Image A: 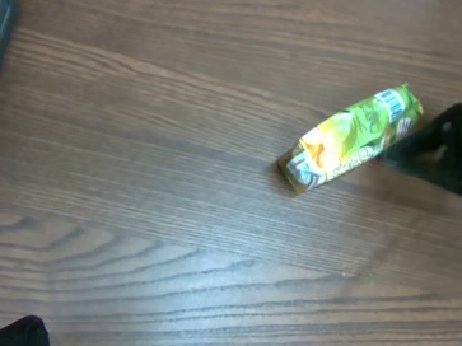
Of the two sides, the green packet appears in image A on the right.
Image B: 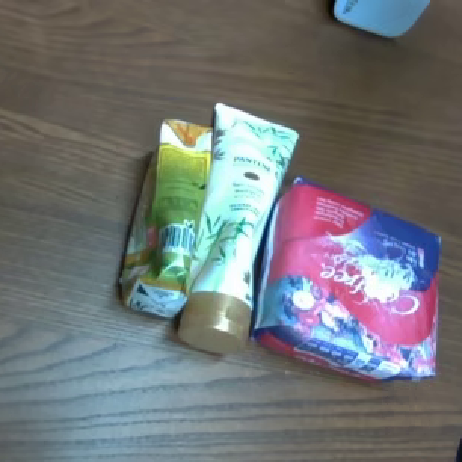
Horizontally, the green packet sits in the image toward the left.
